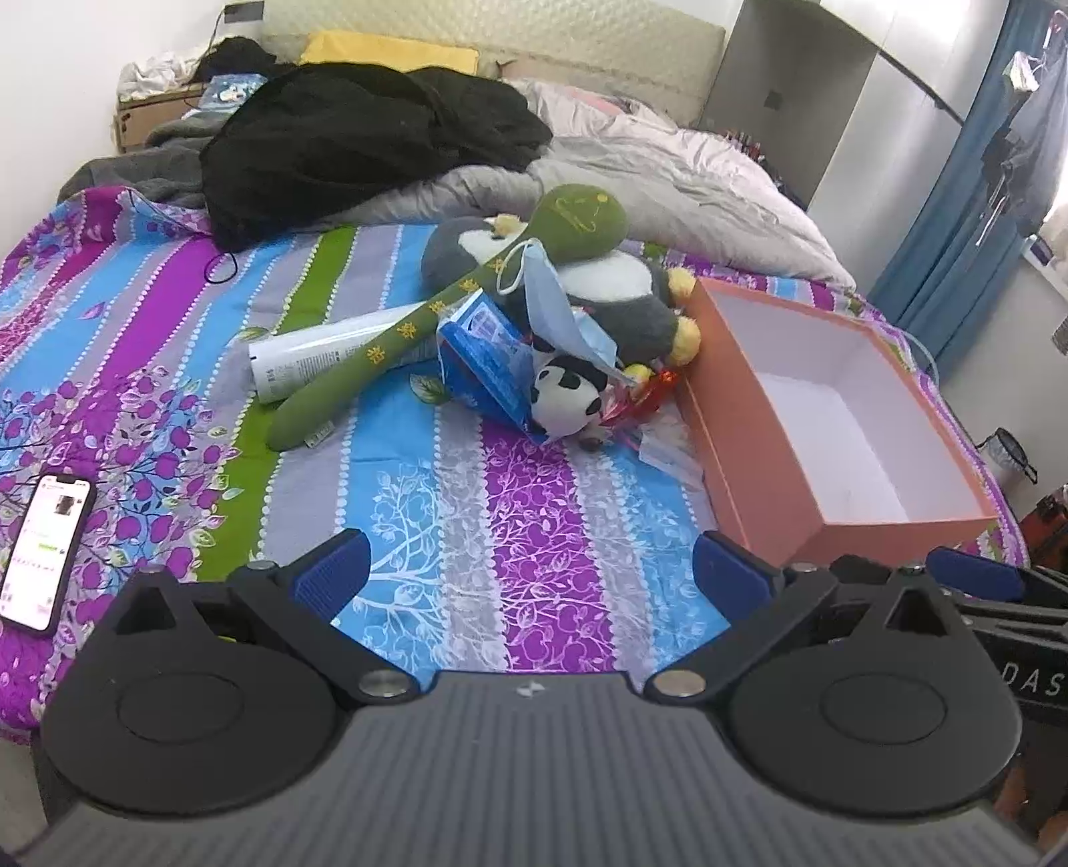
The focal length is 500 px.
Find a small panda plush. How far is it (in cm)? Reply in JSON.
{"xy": [565, 393], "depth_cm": 41.1}
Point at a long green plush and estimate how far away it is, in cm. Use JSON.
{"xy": [576, 221], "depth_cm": 51.0}
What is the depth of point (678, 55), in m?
1.603
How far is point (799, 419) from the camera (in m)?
0.589
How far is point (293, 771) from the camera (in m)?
0.040
